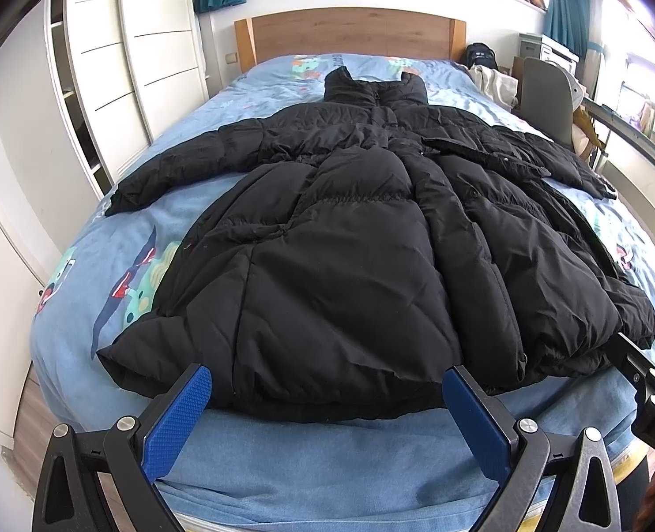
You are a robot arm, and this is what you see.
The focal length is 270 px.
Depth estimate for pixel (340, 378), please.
It's 6.0 inches away.
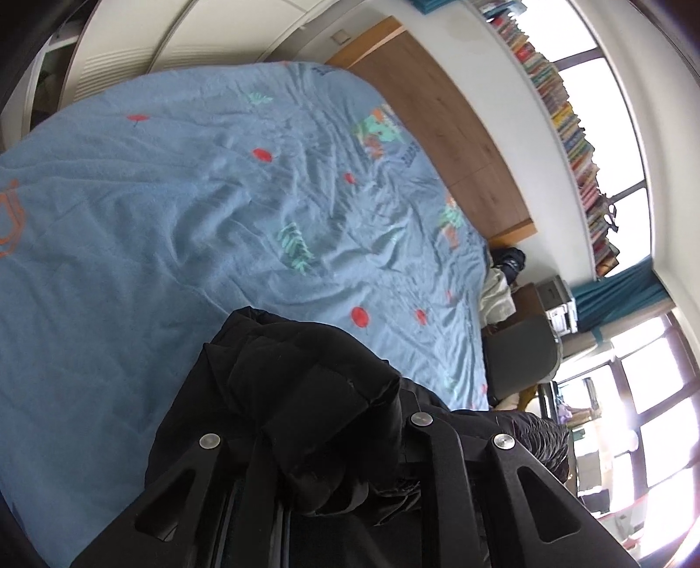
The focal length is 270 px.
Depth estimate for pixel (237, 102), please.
It's 16.8 inches away.
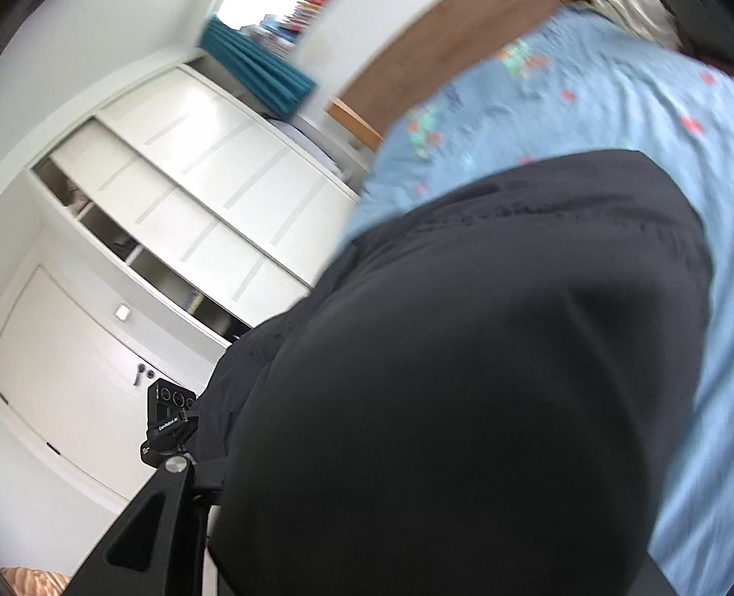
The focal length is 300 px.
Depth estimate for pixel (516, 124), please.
It's 24.6 inches away.
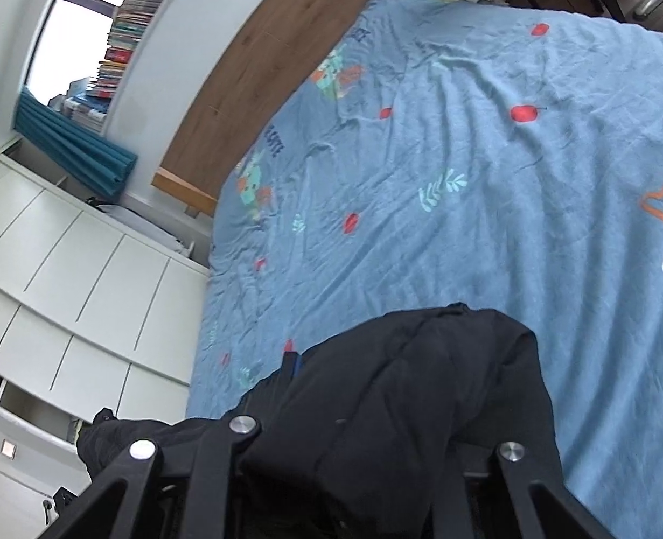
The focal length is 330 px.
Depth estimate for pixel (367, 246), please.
It's 20.9 inches away.
